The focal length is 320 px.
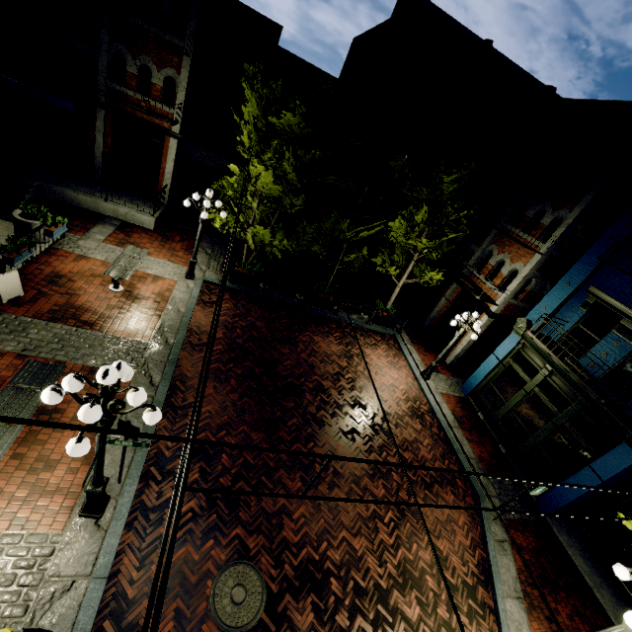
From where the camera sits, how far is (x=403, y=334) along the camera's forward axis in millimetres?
16703

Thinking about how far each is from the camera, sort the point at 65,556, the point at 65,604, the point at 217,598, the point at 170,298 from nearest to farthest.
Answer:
the point at 65,604, the point at 65,556, the point at 217,598, the point at 170,298

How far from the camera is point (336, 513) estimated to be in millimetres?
7750

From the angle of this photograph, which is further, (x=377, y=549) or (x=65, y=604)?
(x=377, y=549)

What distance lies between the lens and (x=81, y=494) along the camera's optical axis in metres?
5.92

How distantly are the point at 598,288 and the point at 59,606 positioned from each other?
15.5 meters

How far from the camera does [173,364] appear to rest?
9109 mm

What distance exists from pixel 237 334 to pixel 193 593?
737cm

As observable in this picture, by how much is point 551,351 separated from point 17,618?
13.6 m

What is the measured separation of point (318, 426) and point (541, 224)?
12562 millimetres

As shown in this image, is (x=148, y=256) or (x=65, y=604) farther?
(x=148, y=256)

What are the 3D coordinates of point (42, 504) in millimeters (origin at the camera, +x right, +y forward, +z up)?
(-4854, 5617, -3344)

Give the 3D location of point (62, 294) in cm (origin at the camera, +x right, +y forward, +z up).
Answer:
(-767, 957, 64)

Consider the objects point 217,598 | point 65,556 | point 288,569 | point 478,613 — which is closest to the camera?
point 65,556

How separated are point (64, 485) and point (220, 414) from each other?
3.46 m

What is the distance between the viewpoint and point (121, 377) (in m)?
4.52

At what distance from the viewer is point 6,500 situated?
546 centimetres

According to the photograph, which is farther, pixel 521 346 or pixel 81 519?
pixel 521 346

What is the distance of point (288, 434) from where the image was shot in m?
8.99

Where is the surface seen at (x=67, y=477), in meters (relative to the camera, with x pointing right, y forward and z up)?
(-4.76, 6.06, -3.10)

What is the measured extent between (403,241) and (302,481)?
392 inches

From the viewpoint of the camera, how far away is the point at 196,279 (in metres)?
13.0

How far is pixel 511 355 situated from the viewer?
12.9 metres
